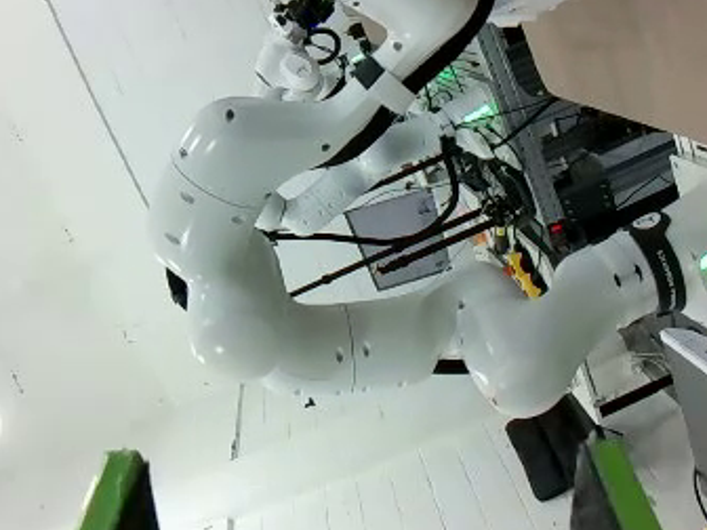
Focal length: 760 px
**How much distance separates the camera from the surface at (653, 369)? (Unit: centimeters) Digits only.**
351.2

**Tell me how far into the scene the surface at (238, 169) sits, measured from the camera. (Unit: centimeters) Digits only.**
70.8

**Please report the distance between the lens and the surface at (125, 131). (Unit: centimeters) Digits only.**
435.2

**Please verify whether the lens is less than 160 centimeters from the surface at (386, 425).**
nope

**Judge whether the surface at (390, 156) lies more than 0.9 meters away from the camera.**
yep

